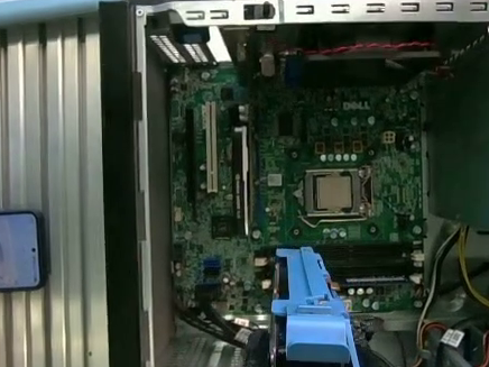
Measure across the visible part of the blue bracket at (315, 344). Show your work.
Actual span ≈ 1.9 cm
Edges: (286, 348), (353, 341)
Span in the image = sqrt((353 - 286)^2 + (348 - 341)^2) = 67 px
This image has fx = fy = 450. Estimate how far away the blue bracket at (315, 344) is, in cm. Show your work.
Depth = focal length * actual span / span in the image = 450 * 1.9 / 67 = 12.8 cm
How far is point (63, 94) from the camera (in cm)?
44.8
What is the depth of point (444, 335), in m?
0.38
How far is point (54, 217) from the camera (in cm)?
44.7
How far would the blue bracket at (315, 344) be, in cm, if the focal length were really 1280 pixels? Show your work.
Depth = focal length * actual span / span in the image = 1280 * 1.9 / 67 = 36.3 cm
